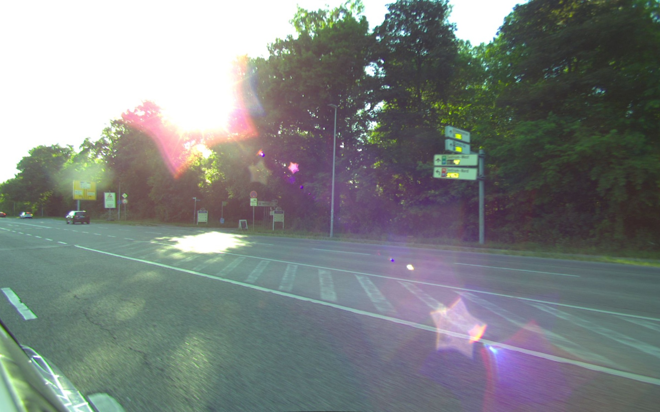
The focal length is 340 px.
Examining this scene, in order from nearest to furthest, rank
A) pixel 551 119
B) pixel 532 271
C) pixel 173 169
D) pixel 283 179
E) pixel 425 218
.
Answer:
1. pixel 532 271
2. pixel 551 119
3. pixel 425 218
4. pixel 283 179
5. pixel 173 169

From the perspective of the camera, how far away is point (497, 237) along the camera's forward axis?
17950 mm

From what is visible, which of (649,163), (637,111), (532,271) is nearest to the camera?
(532,271)

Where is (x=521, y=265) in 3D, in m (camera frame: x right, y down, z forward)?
(5.56, 1.68, 9.70)

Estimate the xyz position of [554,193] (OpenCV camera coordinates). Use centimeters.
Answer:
(1041, -49, 1555)

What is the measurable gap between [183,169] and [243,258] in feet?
123

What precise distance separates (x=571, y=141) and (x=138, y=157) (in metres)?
55.3

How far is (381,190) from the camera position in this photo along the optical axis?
22947 mm

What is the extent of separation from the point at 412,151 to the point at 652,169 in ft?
34.9

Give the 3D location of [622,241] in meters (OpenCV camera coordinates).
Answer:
(12.15, 1.44, 13.99)

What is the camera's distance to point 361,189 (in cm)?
2204

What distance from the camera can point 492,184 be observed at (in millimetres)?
18116

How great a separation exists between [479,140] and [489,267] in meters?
9.89

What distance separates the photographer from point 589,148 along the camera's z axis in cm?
1294

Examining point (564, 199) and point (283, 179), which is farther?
point (283, 179)

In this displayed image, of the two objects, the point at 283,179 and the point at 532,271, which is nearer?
the point at 532,271

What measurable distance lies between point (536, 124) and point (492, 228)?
5579 millimetres

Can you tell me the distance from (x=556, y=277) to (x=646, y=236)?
30.5 feet

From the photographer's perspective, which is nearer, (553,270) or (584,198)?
(553,270)

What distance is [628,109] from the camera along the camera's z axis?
16.7 metres

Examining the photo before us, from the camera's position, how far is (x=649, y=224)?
52.9 ft

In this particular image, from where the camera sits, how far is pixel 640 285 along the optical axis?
23.0ft

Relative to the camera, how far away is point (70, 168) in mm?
72001
